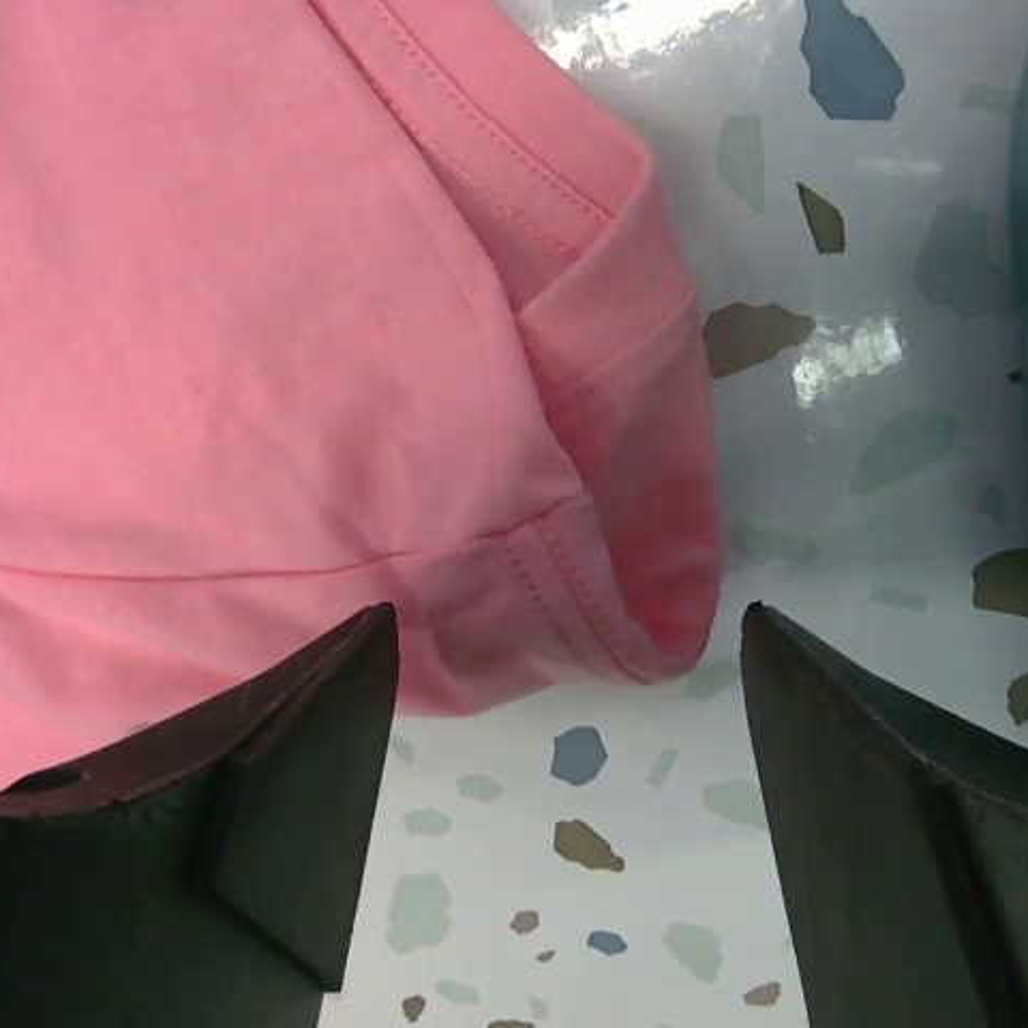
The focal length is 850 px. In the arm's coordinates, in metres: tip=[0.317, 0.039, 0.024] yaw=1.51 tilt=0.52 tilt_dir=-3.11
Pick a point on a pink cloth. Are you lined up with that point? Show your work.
Pink cloth: pixel (285, 311)
Where the gripper would land: (569, 619)
Gap right in the picture ≈ -0.050 m
Gap up in the picture ≈ 0.053 m
Picture right, in the arm's axes = (cos(yaw), sin(yaw)) = (cos(1.51), sin(1.51)) = (0.061, 0.998)
Picture up, in the arm's axes = (-sin(yaw), cos(yaw)) = (-0.998, 0.061)
Move = gap right * picture right + gap up * picture up = -0.050 * (0.061, 0.998) + 0.053 * (-0.998, 0.061) = (-0.056, -0.047) m
New position = tip + move = (0.317, 0.039) + (-0.056, -0.047) = (0.261, -0.008) m
Length of the move = sqrt((-0.056)^2 + (-0.047)^2) = 0.073 m
Lined up (within 0.02 m)? 0.073 >= 0.02, so no
